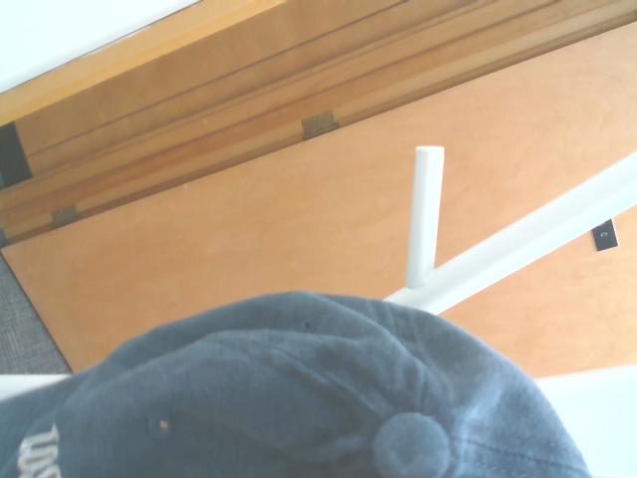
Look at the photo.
Say the depth of the spot at [456, 38]. No need to be exact. Reply in plain English.
About 1.4 m from the camera.

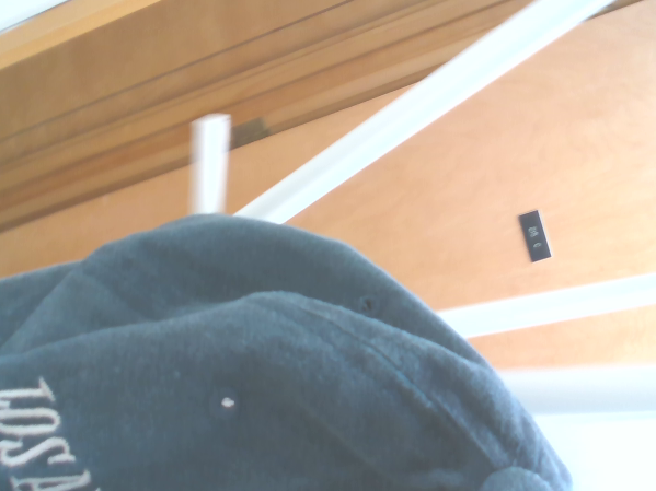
Say the depth of the spot at [95, 237]. No need to be exact. Reply in plain English.
About 1.6 m from the camera.

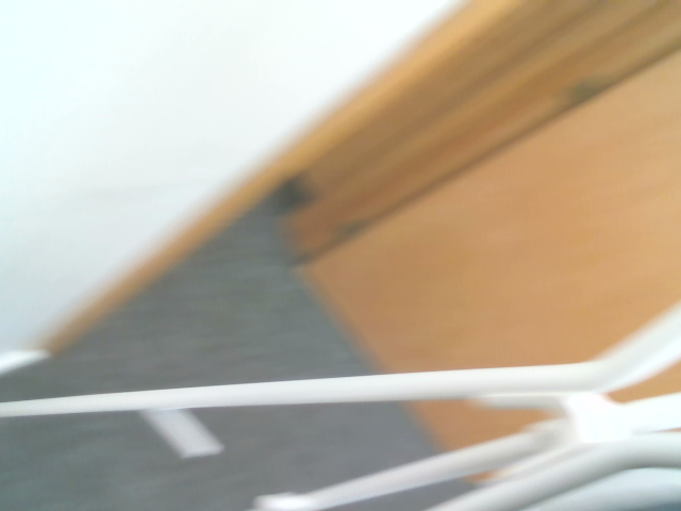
Say the depth of the spot at [296, 340]. No need to be exact. Reply in plain English.
About 1.0 m from the camera.

